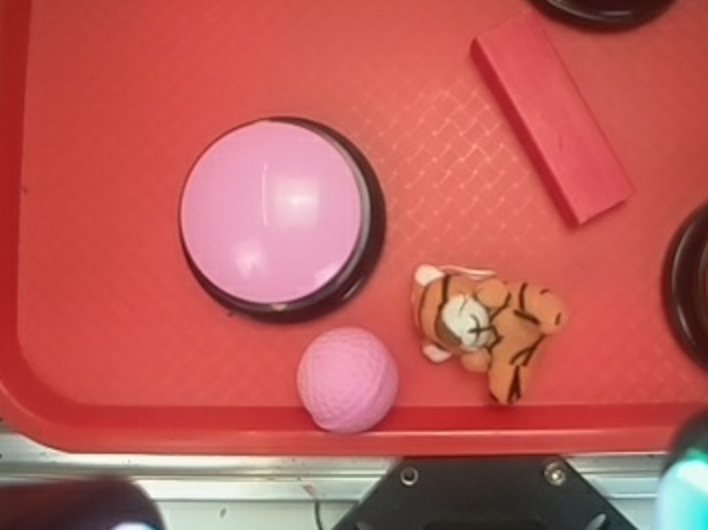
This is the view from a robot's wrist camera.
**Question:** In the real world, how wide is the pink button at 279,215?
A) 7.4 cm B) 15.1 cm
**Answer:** A

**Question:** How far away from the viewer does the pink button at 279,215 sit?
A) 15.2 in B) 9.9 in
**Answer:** B

